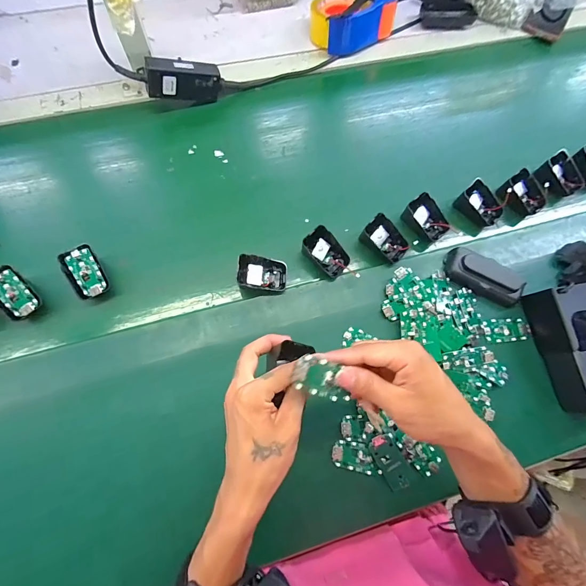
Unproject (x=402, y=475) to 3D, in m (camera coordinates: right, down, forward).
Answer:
(0.129, 0.214, 0.395)

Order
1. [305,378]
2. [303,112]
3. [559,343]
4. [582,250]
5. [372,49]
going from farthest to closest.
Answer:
[372,49] > [303,112] > [582,250] > [559,343] > [305,378]

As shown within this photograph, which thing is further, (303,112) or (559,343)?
(303,112)

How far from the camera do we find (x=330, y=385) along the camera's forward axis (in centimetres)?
29.1

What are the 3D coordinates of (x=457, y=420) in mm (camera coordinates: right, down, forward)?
(134, 103, 272)

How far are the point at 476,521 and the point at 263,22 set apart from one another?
0.856 m

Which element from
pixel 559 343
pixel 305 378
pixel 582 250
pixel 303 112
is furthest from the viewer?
pixel 303 112

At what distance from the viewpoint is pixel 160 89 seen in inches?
20.37

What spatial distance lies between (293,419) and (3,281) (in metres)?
0.408

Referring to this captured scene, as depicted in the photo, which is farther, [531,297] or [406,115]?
[406,115]

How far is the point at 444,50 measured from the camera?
0.695 m

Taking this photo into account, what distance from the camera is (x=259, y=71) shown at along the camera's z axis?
0.586 metres

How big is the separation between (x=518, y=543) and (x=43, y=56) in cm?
99.3

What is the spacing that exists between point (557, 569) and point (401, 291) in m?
0.298

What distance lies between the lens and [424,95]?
615 mm

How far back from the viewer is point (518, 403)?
1.445 feet

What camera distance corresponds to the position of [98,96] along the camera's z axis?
563mm

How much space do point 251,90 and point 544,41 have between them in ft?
2.078

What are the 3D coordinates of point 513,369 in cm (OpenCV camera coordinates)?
(29.6, 10.3, 45.0)

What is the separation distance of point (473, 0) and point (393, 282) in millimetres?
681

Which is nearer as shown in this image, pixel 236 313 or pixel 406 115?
pixel 236 313

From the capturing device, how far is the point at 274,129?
56.1cm

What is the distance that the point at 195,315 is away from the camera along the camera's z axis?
43.6 centimetres
